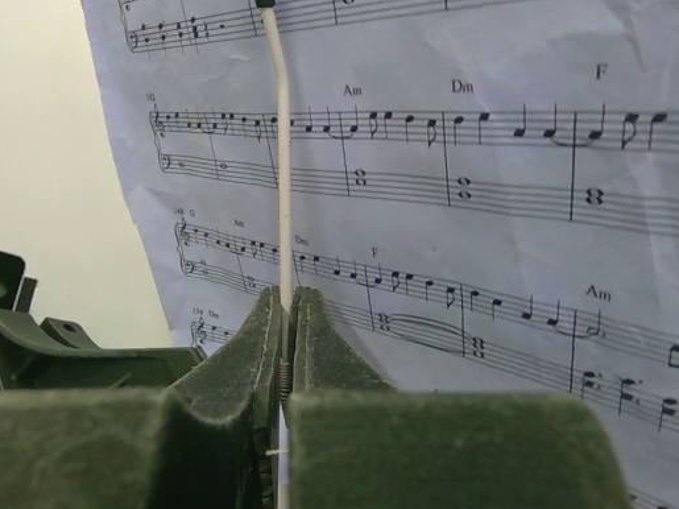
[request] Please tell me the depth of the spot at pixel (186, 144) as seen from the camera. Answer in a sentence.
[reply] It's roughly 0.159 meters from the lens.
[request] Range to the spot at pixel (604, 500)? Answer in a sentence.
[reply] Its depth is about 0.030 meters.
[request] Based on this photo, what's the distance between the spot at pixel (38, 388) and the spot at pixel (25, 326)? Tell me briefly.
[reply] Somewhere around 0.034 meters.
